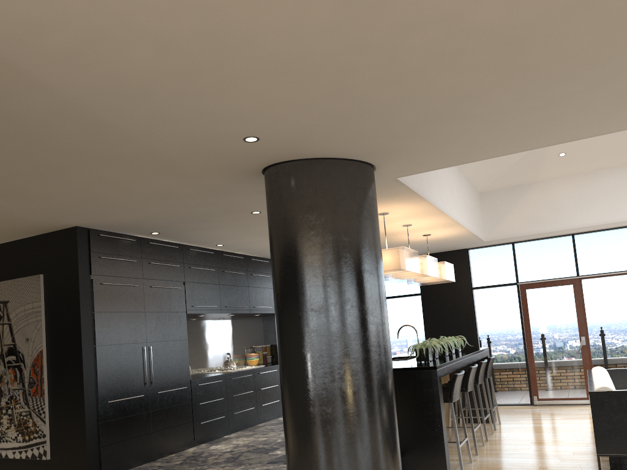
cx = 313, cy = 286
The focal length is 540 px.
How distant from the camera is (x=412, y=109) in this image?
3209 mm

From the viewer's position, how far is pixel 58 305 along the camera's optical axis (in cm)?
547

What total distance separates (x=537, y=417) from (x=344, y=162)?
221 inches

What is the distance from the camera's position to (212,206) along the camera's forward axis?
5.09 meters

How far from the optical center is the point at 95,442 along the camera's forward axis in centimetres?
531

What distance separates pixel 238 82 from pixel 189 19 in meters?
0.57

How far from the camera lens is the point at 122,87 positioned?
2638 millimetres

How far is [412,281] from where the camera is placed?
747 centimetres

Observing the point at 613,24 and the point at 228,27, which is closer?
the point at 228,27

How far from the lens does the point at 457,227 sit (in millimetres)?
7335

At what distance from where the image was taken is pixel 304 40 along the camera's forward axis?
2357 mm

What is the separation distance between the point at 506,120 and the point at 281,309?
198cm

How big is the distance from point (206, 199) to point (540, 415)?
5.97m

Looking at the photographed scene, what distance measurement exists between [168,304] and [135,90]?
4.03m

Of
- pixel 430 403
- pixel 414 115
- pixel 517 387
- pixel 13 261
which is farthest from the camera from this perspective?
pixel 517 387

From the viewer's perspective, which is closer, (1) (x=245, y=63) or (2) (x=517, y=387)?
(1) (x=245, y=63)

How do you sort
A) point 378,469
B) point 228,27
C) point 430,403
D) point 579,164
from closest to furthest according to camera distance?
point 228,27 < point 378,469 < point 430,403 < point 579,164

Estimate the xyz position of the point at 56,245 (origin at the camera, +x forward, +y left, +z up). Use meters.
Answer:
(5.52, 2.62, 0.43)

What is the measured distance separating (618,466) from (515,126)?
3375 mm

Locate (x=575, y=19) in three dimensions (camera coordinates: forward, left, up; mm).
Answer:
(2365, -1145, 1171)

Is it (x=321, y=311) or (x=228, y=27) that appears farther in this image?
(x=321, y=311)

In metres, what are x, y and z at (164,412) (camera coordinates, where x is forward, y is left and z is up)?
(6.17, 1.70, -1.43)

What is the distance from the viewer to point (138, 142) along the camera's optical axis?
337cm
